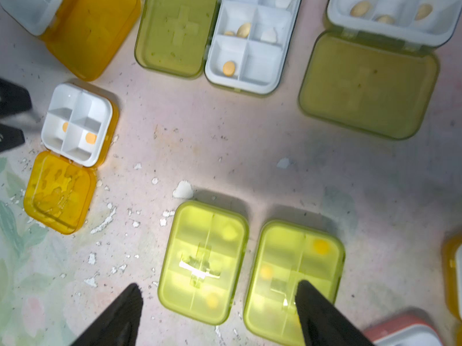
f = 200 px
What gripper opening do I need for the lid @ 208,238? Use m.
0.068m
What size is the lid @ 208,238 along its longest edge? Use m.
0.097m
